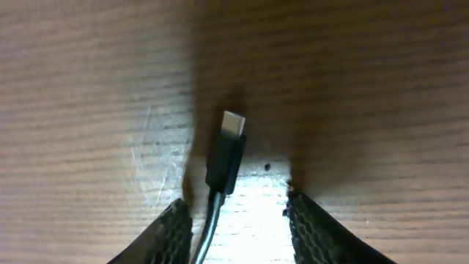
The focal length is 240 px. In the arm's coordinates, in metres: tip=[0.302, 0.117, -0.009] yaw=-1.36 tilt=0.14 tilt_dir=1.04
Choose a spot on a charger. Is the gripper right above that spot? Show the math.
Charger: at (225, 158)
Spot straight below the gripper: (232, 214)
Gap right in the picture ~ -0.003 m
Gap up in the picture ~ 0.026 m
Picture right, in the arm's axes = (cos(yaw), sin(yaw)) = (cos(-1.36), sin(-1.36)) = (0.209, -0.978)
Picture up, in the arm's axes = (-sin(yaw), cos(yaw)) = (0.978, 0.209)
Move = gap right * picture right + gap up * picture up = -0.003 * (0.209, -0.978) + 0.026 * (0.978, 0.209) = (0.025, 0.008) m
Goal = tip + move = (0.302, 0.117) + (0.025, 0.008) = (0.327, 0.125) m
Distance to move = sqrt(0.025**2 + 0.008**2) = 0.026 m
Lined up (within 0.02 m)? 0.026 >= 0.02, so no
